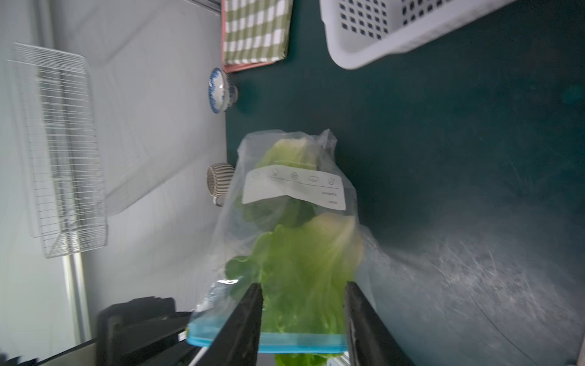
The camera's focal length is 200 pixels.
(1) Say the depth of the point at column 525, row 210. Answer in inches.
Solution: 8.0 inches
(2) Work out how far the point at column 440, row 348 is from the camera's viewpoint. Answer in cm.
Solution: 26.9 centimetres
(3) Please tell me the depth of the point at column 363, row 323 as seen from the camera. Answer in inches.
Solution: 2.8 inches
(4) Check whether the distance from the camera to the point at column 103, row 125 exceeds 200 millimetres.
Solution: yes
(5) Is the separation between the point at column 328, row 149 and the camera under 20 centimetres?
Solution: no
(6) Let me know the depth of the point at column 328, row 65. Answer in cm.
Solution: 37.4 centimetres
